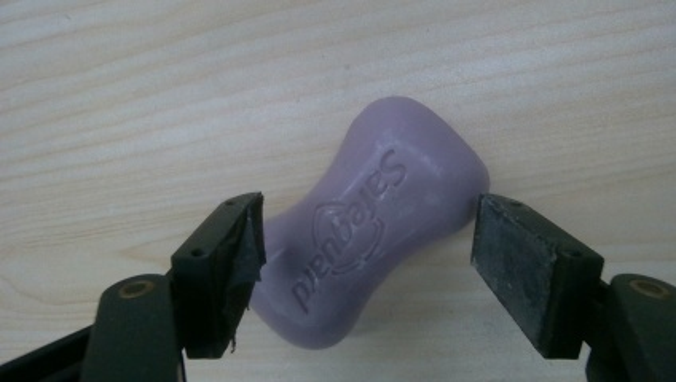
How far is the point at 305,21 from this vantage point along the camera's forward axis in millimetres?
135

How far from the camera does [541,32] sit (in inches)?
4.74

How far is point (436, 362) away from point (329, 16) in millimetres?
144

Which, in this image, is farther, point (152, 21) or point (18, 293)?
point (18, 293)

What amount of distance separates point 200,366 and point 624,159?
0.634ft

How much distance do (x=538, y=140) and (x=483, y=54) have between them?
0.04 meters

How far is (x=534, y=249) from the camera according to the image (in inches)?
2.79

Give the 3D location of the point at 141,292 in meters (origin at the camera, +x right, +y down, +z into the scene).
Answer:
(-0.036, 0.019, 0.063)

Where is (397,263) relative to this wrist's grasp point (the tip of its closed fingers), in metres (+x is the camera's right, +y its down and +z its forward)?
(0.011, 0.018, 0.004)

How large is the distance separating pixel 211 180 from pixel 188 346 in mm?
91

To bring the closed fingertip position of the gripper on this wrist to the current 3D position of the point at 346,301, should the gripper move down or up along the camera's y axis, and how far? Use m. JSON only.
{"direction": "down", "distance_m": 0.031}

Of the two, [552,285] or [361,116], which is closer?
[552,285]

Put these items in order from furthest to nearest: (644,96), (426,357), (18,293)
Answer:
1. (18,293)
2. (426,357)
3. (644,96)

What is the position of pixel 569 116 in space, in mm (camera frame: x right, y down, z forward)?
(82, -26, 121)

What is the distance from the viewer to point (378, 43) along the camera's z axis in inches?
5.16

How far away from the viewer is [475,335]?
0.14 meters

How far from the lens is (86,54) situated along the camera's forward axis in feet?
0.51

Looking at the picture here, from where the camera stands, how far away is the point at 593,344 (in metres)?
0.07

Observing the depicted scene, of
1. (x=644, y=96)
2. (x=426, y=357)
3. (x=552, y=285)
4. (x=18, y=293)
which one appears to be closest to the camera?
(x=552, y=285)

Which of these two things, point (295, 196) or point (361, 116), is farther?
point (295, 196)

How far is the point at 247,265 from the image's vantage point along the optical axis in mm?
86

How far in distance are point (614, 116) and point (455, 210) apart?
2.91 inches

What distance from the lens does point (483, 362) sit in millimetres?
136

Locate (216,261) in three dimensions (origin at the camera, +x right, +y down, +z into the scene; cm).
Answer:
(-2.4, 1.4, 6.8)

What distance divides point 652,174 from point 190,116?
6.94 inches

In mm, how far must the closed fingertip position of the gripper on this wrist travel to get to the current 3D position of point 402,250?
18

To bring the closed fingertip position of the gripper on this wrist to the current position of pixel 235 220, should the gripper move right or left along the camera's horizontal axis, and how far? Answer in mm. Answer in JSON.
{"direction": "left", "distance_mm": 33}
